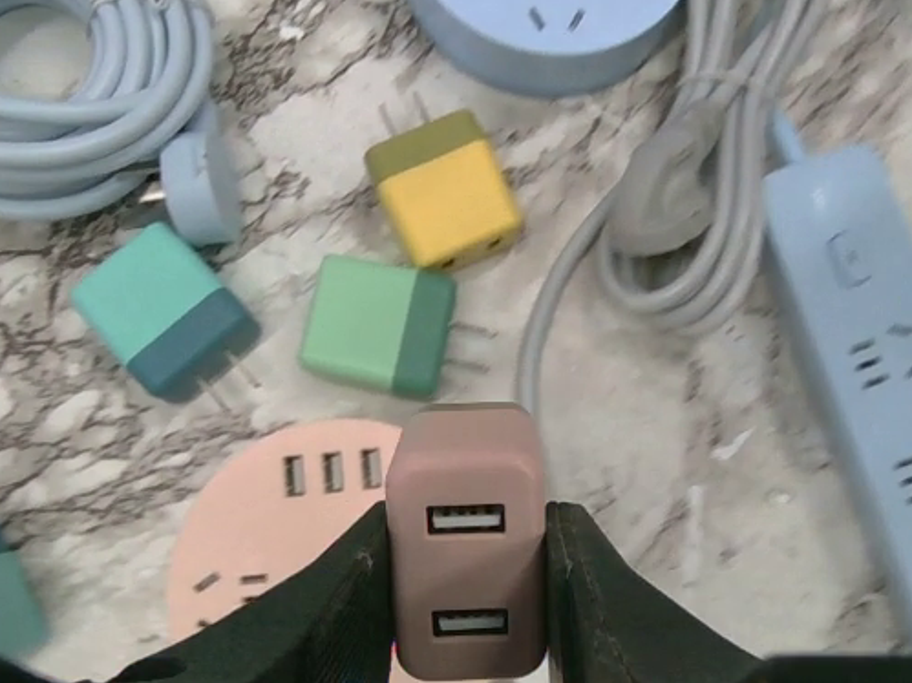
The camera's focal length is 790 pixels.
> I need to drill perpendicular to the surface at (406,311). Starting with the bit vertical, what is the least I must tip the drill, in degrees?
1°.
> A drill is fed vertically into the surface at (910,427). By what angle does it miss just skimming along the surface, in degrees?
80°.
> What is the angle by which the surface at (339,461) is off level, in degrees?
0°.
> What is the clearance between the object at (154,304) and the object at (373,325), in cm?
1.9 centimetres.
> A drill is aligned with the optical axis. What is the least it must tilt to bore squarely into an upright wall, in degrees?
79°.
